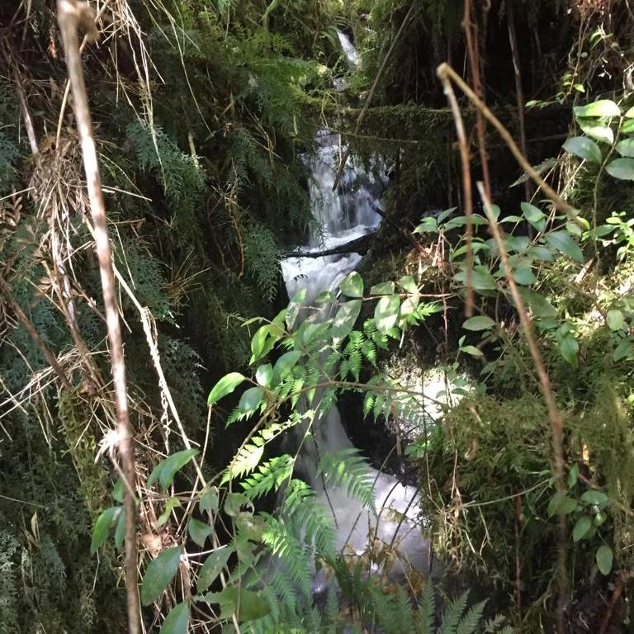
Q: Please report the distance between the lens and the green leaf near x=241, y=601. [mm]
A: 912 millimetres
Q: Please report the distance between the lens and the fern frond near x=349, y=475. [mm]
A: 1173 millimetres
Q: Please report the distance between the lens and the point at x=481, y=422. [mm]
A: 1400 millimetres
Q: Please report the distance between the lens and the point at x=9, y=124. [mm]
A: 1391 millimetres
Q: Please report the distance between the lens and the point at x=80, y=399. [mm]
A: 1326 millimetres
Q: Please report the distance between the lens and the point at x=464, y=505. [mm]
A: 1390 millimetres
